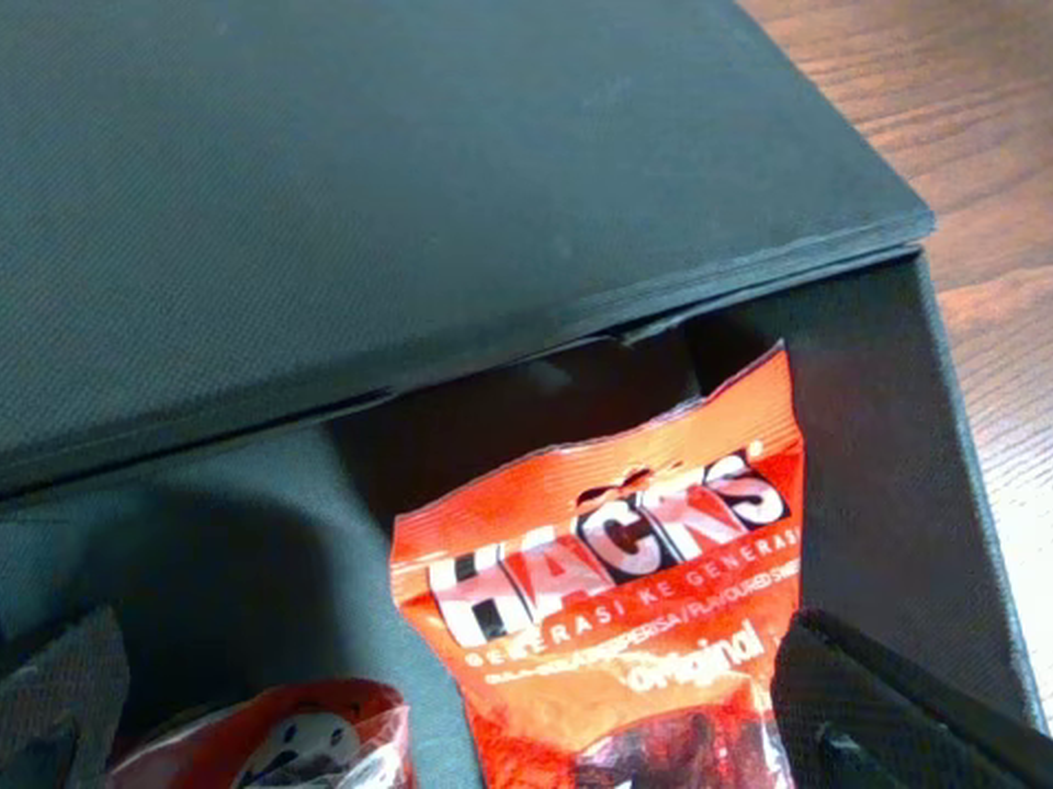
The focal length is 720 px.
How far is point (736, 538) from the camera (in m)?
0.16
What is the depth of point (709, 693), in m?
0.15
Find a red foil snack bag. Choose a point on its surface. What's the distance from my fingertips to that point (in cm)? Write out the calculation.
Where the fingertips would meet: pixel (435, 646), depth ≈ 9.5 cm
Red foil snack bag: pixel (597, 570), depth ≈ 15.5 cm
Forward = object depth − fingertip depth = 15.5 − 9.5 = 6.0 cm
Right of the fingertips ≈ 3.5 cm
Down from the fingertips ≈ 0.5 cm
Total distance = √(forward² + right² + down²) = √(6.0² + 3.5² + 0.5²) = 7.0 cm
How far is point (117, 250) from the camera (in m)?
0.10
